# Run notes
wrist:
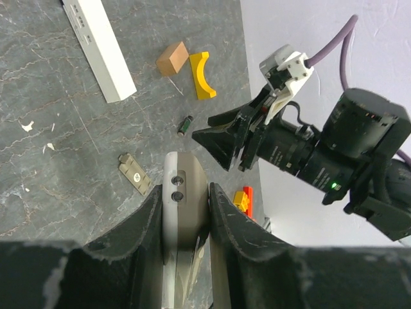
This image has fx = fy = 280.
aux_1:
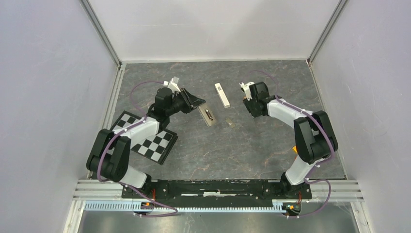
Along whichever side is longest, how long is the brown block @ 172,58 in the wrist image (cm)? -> Approx. 5.4 centimetres.
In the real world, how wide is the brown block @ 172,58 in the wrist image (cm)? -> Approx. 3.4 centimetres.
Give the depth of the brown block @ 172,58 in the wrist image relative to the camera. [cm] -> Approx. 37.7 centimetres.
